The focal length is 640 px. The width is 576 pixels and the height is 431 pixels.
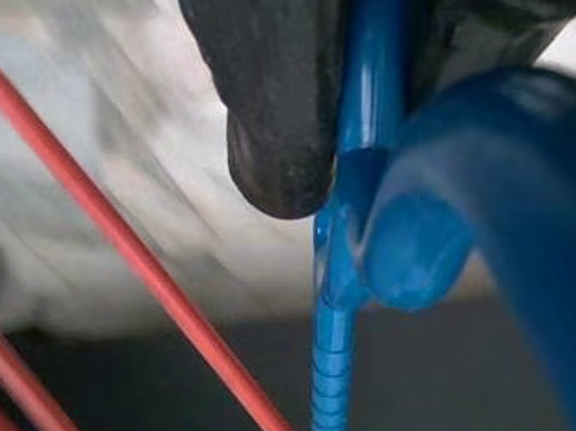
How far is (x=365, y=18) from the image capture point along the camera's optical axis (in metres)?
0.062

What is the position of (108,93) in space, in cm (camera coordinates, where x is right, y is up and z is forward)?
(-27.2, 18.6, 100.1)

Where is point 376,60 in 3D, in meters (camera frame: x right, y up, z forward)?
(0.009, 0.016, 0.064)

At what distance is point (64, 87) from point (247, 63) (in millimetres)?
1014

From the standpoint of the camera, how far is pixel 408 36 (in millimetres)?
64

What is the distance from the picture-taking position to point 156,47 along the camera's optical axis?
3.061ft

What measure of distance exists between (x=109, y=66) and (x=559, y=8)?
0.966 m

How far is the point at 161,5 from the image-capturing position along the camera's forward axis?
0.887m

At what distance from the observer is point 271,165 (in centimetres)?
8.1

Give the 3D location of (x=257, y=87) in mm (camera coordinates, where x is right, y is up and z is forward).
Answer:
(-3, 13, 67)

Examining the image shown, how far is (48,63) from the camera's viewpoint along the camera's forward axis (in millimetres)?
977

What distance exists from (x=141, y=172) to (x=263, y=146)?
1072mm

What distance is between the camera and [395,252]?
6.7 cm

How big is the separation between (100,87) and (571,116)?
3.315 feet

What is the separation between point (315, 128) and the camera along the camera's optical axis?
0.070m

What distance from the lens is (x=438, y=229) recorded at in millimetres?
64
